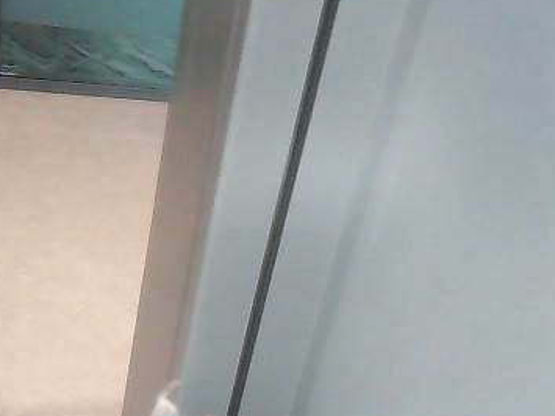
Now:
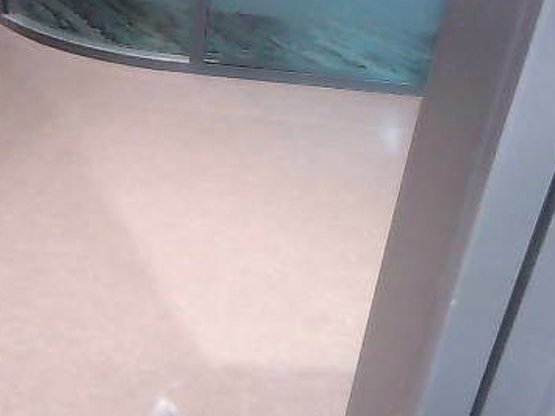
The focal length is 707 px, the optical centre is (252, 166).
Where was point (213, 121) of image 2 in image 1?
[11, 140]
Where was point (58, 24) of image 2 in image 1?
out of view
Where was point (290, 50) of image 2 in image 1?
[94, 60]
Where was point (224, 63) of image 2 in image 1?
[22, 74]
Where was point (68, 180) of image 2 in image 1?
out of view
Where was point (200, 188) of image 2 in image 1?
out of view
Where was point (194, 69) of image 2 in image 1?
out of view
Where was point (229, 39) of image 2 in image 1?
[26, 50]
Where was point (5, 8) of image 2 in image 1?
out of view
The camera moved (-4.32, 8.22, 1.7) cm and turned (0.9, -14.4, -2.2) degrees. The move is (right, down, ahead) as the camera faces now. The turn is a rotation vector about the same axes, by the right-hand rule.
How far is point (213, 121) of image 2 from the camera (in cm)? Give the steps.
In image 1: (11, 140)
Lens distortion: small
With the camera's turn undone = (11, 140) rotated by (-0.9, 14.4, 2.2) degrees = (198, 147)
Shift in y = 147 - 121 = 26 px
Pixels from centre = 147 - 166 = -19 px
Depth = (focal length * move down - pixels from centre * move ahead) / shift = (707 * 8.22 - (-19) * 1.7) / 26 = (5811.54 - (-32.3)) / 26 = 5843.84 / 26 = 224.8 cm
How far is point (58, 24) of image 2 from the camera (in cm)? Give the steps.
In image 1: out of view, so can't triangulate
Depth: about 267.5 cm
